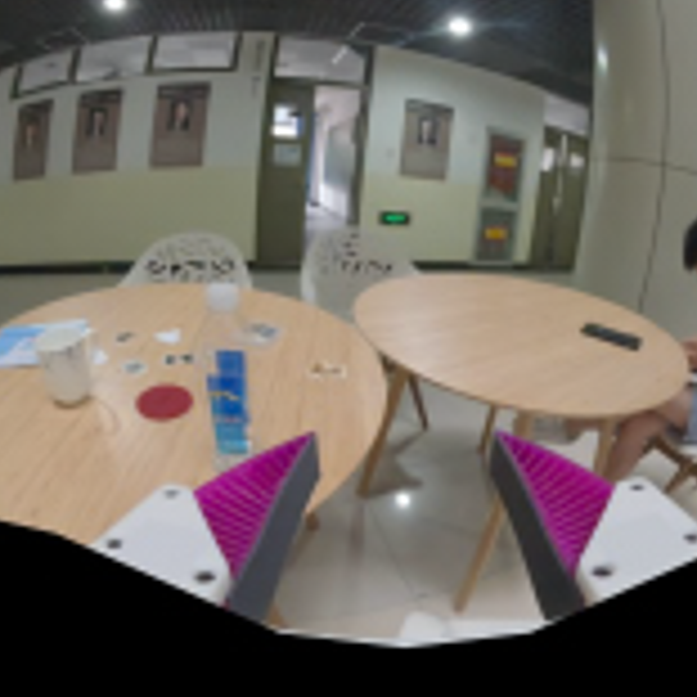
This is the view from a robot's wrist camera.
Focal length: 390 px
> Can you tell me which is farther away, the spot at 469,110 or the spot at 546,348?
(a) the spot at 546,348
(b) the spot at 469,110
b
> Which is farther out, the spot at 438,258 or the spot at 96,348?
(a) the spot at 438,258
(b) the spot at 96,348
a
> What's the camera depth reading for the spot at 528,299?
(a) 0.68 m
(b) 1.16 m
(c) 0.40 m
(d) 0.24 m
b
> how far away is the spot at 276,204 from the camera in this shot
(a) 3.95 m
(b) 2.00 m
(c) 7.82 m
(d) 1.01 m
a
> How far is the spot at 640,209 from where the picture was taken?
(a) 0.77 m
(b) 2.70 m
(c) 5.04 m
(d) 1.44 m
d
